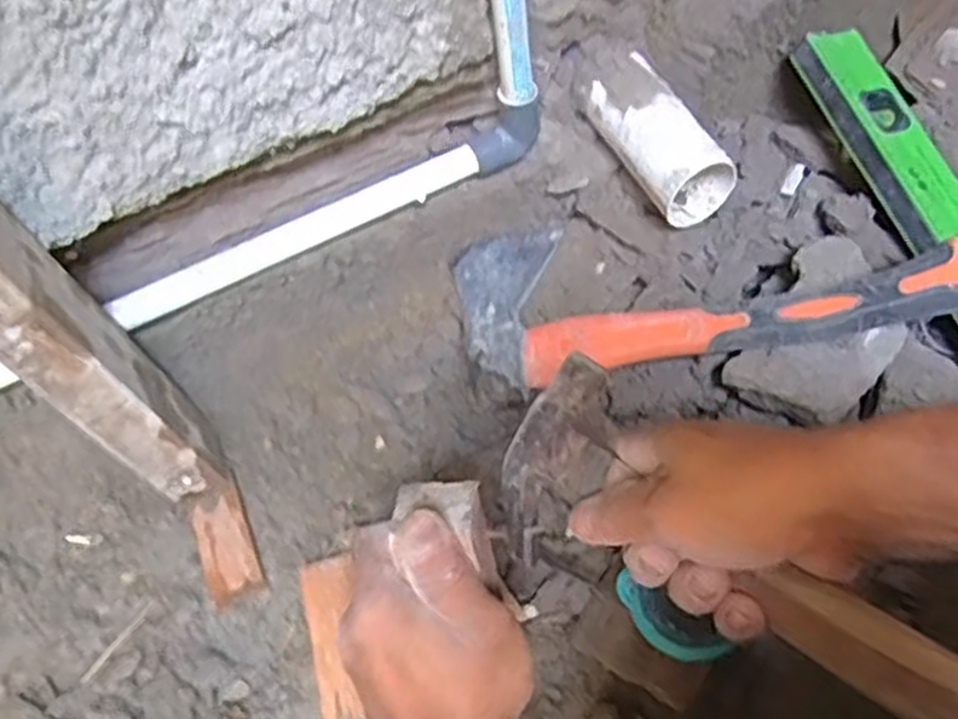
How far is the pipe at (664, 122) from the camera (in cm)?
65.0
